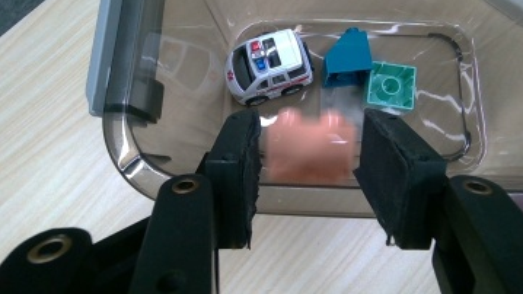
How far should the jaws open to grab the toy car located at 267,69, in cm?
Around 6.3 cm.

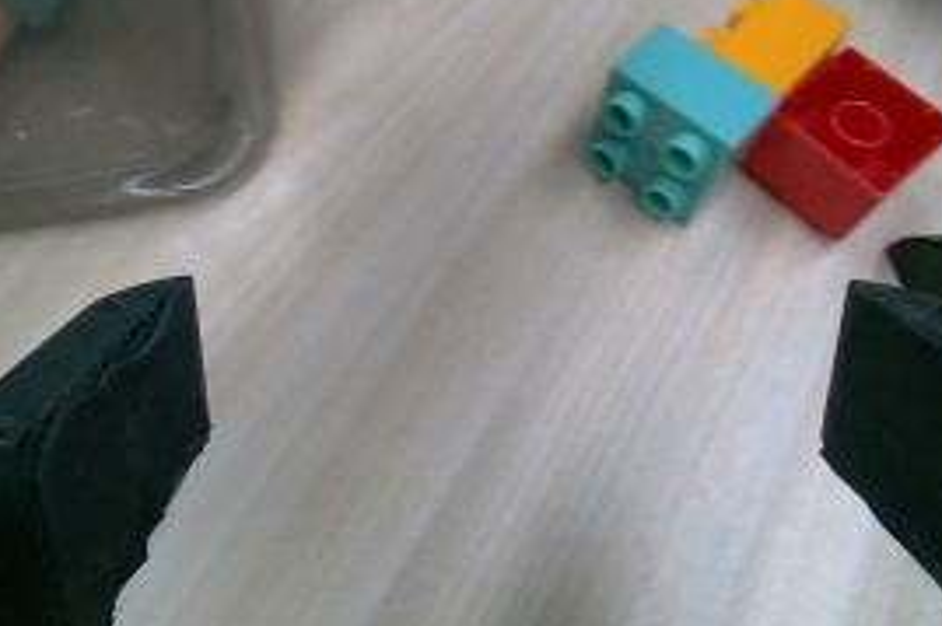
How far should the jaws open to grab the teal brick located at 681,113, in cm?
Around 3.2 cm.

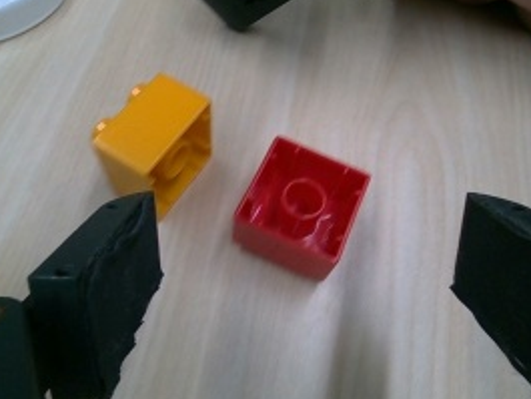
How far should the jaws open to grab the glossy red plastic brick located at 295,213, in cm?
Around 3.2 cm.

